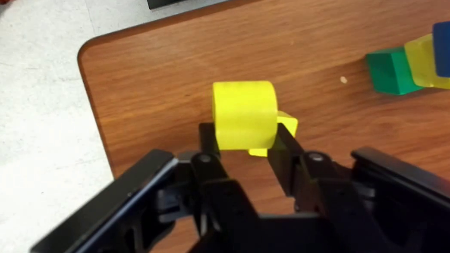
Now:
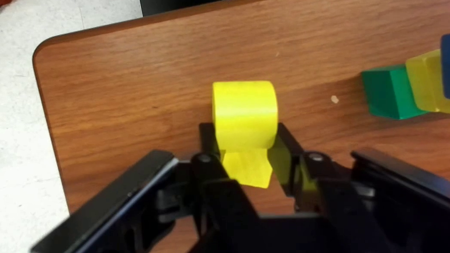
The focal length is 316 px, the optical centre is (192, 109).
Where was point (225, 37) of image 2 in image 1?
[246, 30]
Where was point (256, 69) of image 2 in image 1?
[274, 57]
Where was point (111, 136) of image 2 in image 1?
[150, 122]
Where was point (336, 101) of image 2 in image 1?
[345, 81]
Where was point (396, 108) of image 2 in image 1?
[397, 85]
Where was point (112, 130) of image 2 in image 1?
[151, 117]
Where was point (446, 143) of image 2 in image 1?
[442, 112]
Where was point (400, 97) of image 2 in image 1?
[400, 75]
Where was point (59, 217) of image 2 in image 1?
[80, 201]
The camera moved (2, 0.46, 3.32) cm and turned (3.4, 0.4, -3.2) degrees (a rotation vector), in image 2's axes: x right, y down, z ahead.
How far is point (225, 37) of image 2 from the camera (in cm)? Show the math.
Match in image 1: (246, 30)
Lens distortion: small
Without the rotation = (246, 30) rotated by (-3.4, -0.4, 3.2) degrees = (247, 53)
Shift in x = 247 - 225 = 22 px
Pixels from centre = 247 - 192 = 55 px
Depth = (focal length * move right - pixels from centre * move ahead) / shift = (316 * 2 - 55 * 3.32) / 22 = (632 - 182.6) / 22 = 449.4 / 22 = 20.4 cm
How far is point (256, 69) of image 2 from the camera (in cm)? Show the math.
Match in image 1: (274, 57)
Lens distortion: small
Without the rotation = (274, 57) rotated by (-3.4, -0.4, 3.2) degrees = (273, 81)
Shift in x = 273 - 256 = 17 px
Pixels from centre = 273 - 192 = 81 px
Depth = (focal length * move right - pixels from centre * move ahead) / shift = (316 * 2 - 81 * 3.32) / 17 = (632 - 268.92) / 17 = 363.08 / 17 = 21.4 cm
